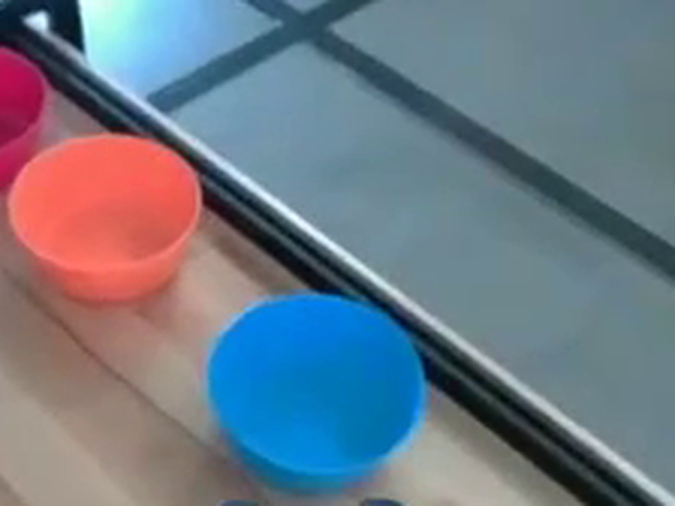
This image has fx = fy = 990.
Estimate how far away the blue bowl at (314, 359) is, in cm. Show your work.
Actual size ≈ 11.4 cm
Opposite edges: (265, 304), (372, 472)
Size in pixels = √((372 - 265)² + (472 - 304)²) = 199 px
Depth = focal length · actual size / size in pixels = 990 · 11.4 / 199 = 56.7 cm
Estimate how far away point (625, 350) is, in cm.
168.5
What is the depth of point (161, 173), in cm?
64.1
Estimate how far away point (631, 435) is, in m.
1.574
